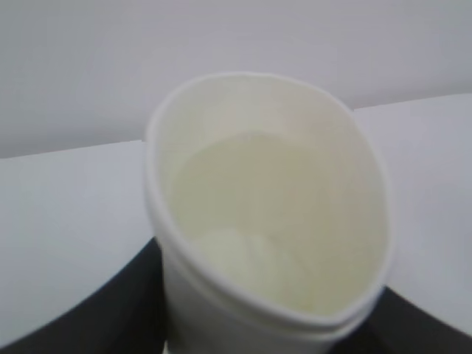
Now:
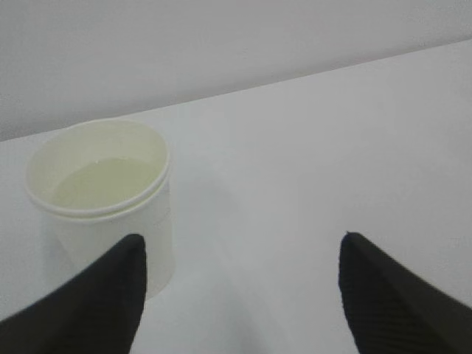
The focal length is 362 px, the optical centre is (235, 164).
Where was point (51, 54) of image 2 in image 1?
[130, 51]
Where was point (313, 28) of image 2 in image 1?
[453, 41]
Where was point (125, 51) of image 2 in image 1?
[218, 54]
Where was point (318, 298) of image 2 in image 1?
out of view
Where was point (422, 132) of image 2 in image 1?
out of view
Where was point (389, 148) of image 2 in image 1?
out of view
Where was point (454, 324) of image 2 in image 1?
on the gripper
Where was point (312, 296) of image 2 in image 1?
out of view
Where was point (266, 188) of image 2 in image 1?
[420, 269]
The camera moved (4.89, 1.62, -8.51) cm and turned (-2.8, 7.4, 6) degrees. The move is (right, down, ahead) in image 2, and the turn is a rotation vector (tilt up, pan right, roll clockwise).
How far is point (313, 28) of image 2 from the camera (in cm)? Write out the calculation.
Same point in image 1: (453, 41)
Lens distortion: small
Without the rotation = (453, 41) rotated by (2.8, -7.4, -6) degrees = (383, 11)
Disparity in x = 383 - 313 = 70 px
Pixels from centre = 383 - 235 = 148 px
Depth = (focal length * move right - pixels from centre * move ahead) / disparity = (362 * 4.89 - 148 * (-8.51)) / 70 = (1770.18 - (-1259.48)) / 70 = 3029.66 / 70 = 43.3 cm
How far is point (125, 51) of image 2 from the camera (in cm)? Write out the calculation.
Same point in image 1: (218, 54)
Lens distortion: small
Without the rotation = (218, 54) rotated by (2.8, -7.4, -6) degrees = (157, 37)
Disparity in x = 157 - 125 = 32 px
Pixels from centre = 157 - 235 = -78 px
Depth = (focal length * move right - pixels from centre * move ahead) / disparity = (362 * 4.89 - (-78) * (-8.51)) / 32 = (1770.18 - 663.78) / 32 = 1106.4 / 32 = 34.6 cm
